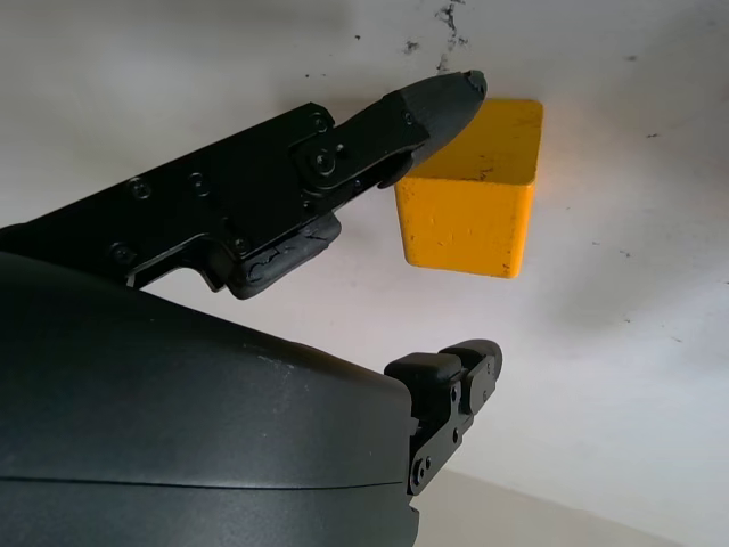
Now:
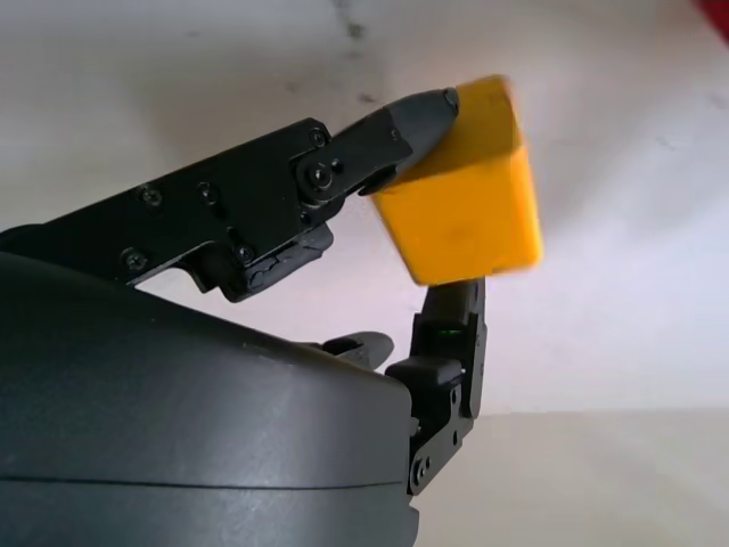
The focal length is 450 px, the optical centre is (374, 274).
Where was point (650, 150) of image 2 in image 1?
[707, 284]
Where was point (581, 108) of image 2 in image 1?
[642, 228]
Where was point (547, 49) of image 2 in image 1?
[617, 168]
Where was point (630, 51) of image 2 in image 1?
[701, 190]
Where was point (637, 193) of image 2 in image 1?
[686, 320]
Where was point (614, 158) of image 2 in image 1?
[667, 282]
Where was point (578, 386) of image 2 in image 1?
[589, 488]
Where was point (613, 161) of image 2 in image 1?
[666, 283]
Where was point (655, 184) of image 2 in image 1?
[707, 316]
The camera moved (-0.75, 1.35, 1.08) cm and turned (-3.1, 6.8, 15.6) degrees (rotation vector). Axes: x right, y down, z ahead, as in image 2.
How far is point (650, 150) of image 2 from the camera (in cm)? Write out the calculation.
In image 1: (707, 284)
Lens distortion: small
Without the rotation = (707, 284) rotated by (3.1, -6.8, -15.6) degrees = (621, 183)
Parallax in y = 183 - 150 = 33 px
Pixels from centre = 183 - 274 = -91 px
Depth = (focal length * move down - pixels from centre * move ahead) / parallax = (450 * 1.35 - (-91) * 1.08) / 33 = (607.5 - (-98.28)) / 33 = 705.78 / 33 = 21.4 cm
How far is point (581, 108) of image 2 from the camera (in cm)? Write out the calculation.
In image 1: (642, 228)
Lens distortion: small
Without the rotation = (642, 228) rotated by (3.1, -6.8, -15.6) degrees = (553, 147)
Parallax in y = 147 - 108 = 39 px
Pixels from centre = 147 - 274 = -127 px
Depth = (focal length * move down - pixels from centre * move ahead) / parallax = (450 * 1.35 - (-127) * 1.08) / 39 = (607.5 - (-137.16)) / 39 = 744.66 / 39 = 19.1 cm
